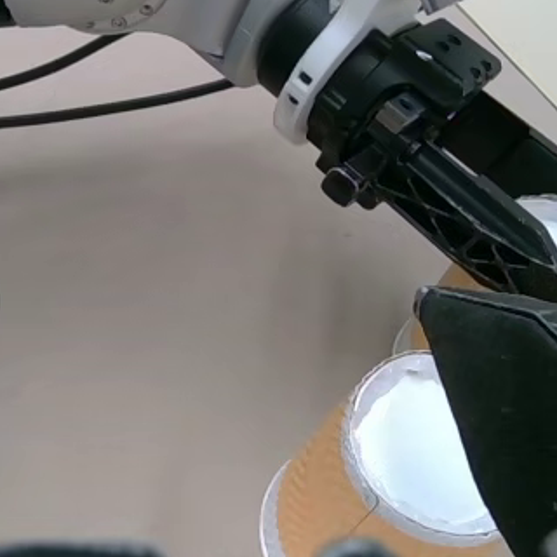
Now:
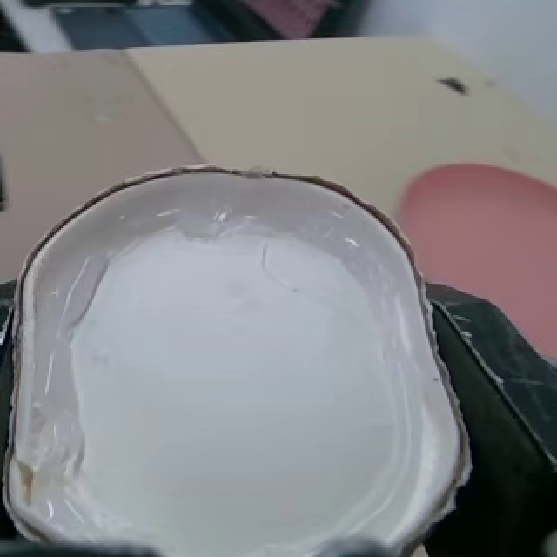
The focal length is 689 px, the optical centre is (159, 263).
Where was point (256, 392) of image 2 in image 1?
out of view
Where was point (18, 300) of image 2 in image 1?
on the gripper
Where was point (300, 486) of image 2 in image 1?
out of view
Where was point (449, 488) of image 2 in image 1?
moved
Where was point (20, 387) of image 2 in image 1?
moved
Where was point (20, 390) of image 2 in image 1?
moved
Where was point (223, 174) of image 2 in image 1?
moved
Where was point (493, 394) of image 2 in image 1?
on the gripper
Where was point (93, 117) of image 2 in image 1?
out of view
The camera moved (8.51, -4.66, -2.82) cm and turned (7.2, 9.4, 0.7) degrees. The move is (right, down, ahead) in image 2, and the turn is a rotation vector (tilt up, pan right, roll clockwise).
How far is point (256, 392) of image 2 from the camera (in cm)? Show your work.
Match in image 1: out of view, so can't triangulate
Estimated depth: about 7.7 cm
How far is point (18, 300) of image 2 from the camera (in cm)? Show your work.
Match in image 1: it moves with the camera, so can't triangulate
Estimated depth: about 8.3 cm
